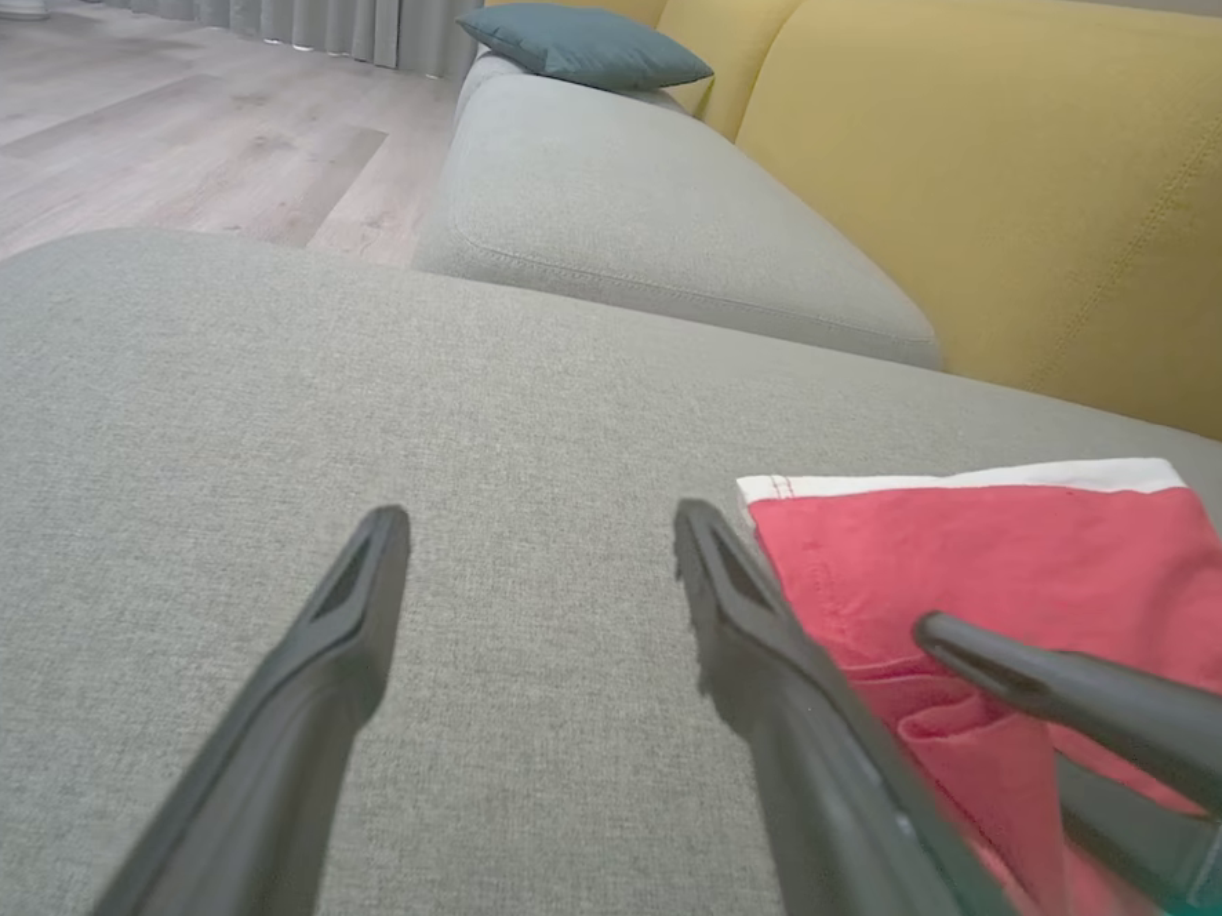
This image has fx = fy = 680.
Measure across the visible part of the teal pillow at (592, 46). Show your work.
True span ≈ 64.2 cm
Endpoints: (461, 17), (710, 73)
Apparent span = √((710 − 461)² + (73 − 17)²) = 255 px
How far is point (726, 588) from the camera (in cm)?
8.5
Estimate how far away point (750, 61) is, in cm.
151.3
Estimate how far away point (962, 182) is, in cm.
77.6
